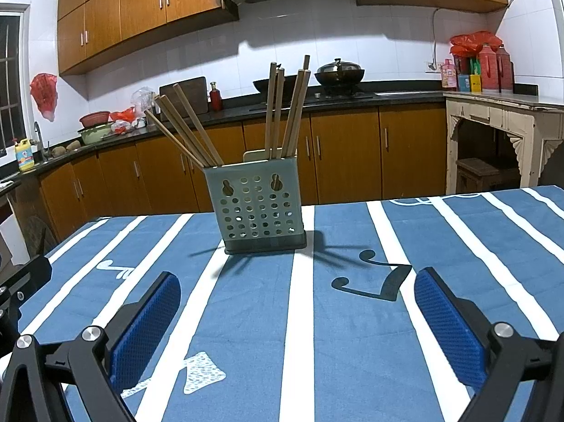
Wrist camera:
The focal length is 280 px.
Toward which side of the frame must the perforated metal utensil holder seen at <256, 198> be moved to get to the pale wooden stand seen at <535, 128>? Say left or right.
right

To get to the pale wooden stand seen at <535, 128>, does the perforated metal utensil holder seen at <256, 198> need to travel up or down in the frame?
up

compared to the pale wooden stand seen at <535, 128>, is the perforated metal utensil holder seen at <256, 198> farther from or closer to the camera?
closer

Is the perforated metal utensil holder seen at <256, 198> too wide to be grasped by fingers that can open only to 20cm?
No.

